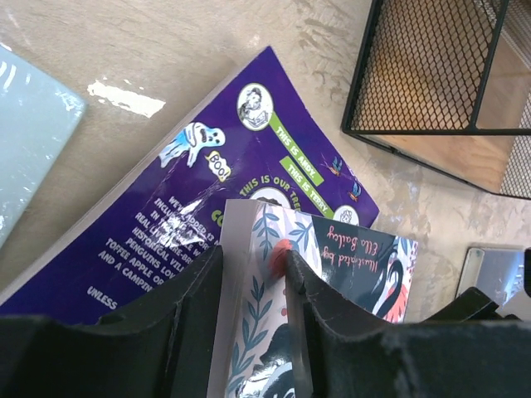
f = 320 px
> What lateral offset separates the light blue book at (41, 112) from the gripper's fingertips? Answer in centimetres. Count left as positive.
8.3
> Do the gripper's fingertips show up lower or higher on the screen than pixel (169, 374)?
higher
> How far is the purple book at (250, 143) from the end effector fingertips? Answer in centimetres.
5.3
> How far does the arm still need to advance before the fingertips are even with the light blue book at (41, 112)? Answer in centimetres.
3.1
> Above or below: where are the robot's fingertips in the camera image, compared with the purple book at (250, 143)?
below
